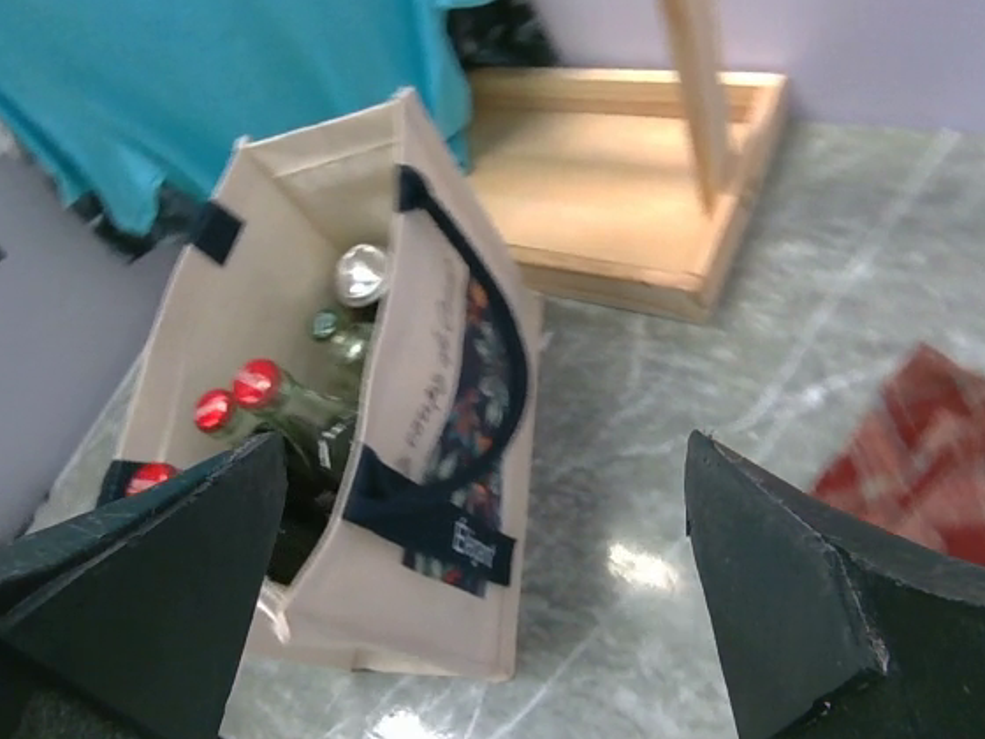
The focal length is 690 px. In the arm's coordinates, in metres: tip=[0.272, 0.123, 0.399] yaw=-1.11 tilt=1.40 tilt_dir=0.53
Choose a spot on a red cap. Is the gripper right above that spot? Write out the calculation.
Red cap: pixel (259, 379)
Going straight down, the gripper lands at: (722, 654)
Gap right in the image ≈ -0.174 m
Gap up in the image ≈ 0.104 m
Image right, in the arm's axes = (cos(yaw), sin(yaw)) = (cos(-1.11), sin(-1.11)) = (0.445, -0.896)
Image up, in the arm's axes = (-sin(yaw), cos(yaw)) = (0.896, 0.445)
Move = gap right · image right + gap up · image up = -0.174 · (0.445, -0.896) + 0.104 · (0.896, 0.445) = (0.016, 0.202) m
Target = tip + move = (0.272, 0.123) + (0.016, 0.202) = (0.288, 0.325) m
Length of the move = √(0.016² + 0.202²) = 0.203 m
Lined up (within 0.02 m)? 0.203 ≥ 0.02, so no
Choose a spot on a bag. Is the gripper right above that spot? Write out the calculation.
Bag: pixel (408, 585)
Going straight down, the gripper lands at: (722, 654)
Gap right in the image ≈ -0.150 m
Gap up in the image ≈ 0.026 m
Image right, in the arm's axes = (cos(yaw), sin(yaw)) = (cos(-1.11), sin(-1.11)) = (0.445, -0.896)
Image up, in the arm's axes = (-sin(yaw), cos(yaw)) = (0.896, 0.445)
Move = gap right · image right + gap up · image up = -0.150 · (0.445, -0.896) + 0.026 · (0.896, 0.445) = (-0.043, 0.146) m
Target = tip + move = (0.272, 0.123) + (-0.043, 0.146) = (0.229, 0.269) m
Length of the move = √((-0.043)² + 0.146²) = 0.152 m
Lined up (within 0.02 m)? 0.152 ≥ 0.02, so no
